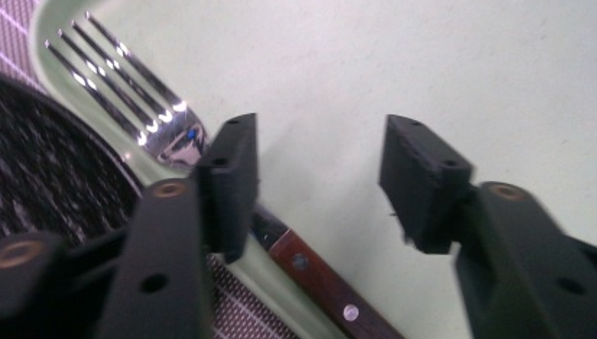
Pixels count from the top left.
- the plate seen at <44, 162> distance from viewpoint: 106 mm.
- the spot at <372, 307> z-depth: 122 mm.
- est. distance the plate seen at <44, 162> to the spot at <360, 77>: 126 mm.
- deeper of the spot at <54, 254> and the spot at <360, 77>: The spot at <360, 77>.
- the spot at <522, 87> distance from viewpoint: 152 mm.
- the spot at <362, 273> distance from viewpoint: 129 mm.
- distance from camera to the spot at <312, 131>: 135 mm.
